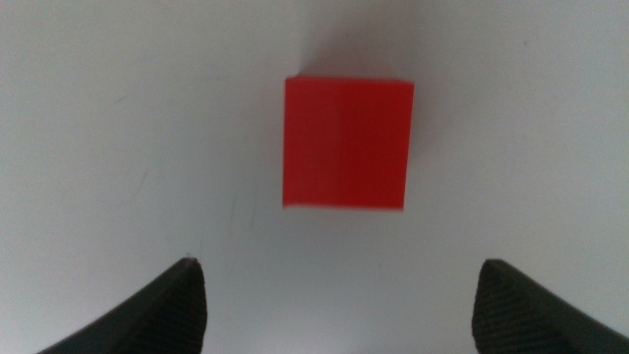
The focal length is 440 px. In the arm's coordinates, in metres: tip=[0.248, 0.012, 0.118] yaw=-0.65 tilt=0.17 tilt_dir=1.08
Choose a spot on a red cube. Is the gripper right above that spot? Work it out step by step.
Red cube: at (346, 113)
Where the gripper would land: (331, 202)
Offset right in the image ≈ 0.004 m
Offset up in the image ≈ 0.047 m
Image right, in the arm's axes = (cos(yaw), sin(yaw)) = (cos(-0.65), sin(-0.65)) = (0.796, -0.605)
Image up, in the arm's axes = (-sin(yaw), cos(yaw)) = (0.605, 0.796)
Move = offset right × image right + offset up × image up = 0.004 × (0.796, -0.605) + 0.047 × (0.605, 0.796) = (0.032, 0.035) m
Goal = tip + move = (0.248, 0.012) + (0.032, 0.035) = (0.280, 0.047) m
Distance to move = √(0.032² + 0.035²) = 0.047 m
Lined up (within 0.02 m)? 0.047 ≥ 0.02, so no
